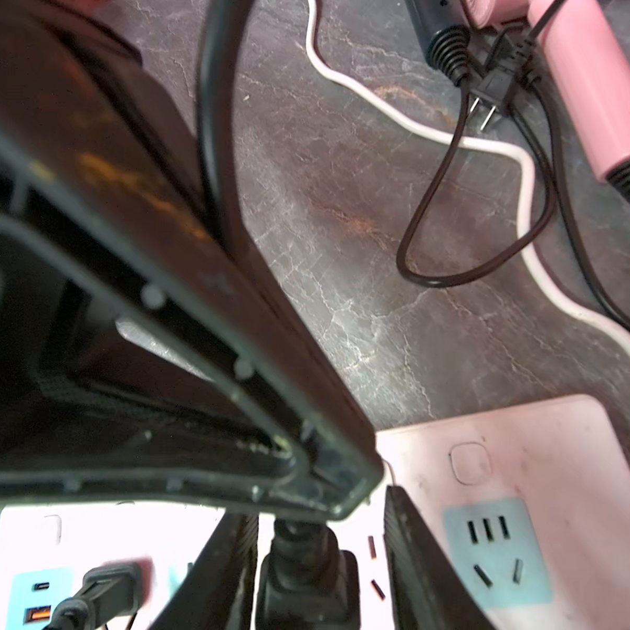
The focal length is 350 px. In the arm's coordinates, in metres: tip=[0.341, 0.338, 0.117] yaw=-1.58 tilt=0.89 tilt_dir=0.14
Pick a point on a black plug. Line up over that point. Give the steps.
Black plug: at (303, 578)
Where the gripper would land: (322, 510)
Offset right in the image ≈ -0.001 m
Offset up in the image ≈ -0.011 m
Image right, in the arm's axes = (cos(yaw), sin(yaw)) = (cos(-1.58), sin(-1.58)) = (-0.009, -1.000)
Image up, in the arm's axes = (-sin(yaw), cos(yaw)) = (1.000, -0.009)
Move = offset right × image right + offset up × image up = -0.001 × (-0.009, -1.000) + (-0.011) × (1.000, -0.009) = (-0.011, 0.001) m
Goal = tip + move = (0.341, 0.338) + (-0.011, 0.001) = (0.330, 0.339) m
Length of the move = √((-0.011)² + 0.001²) = 0.011 m
Already lined up (within 0.02 m)? 0.011 < 0.02, so yes
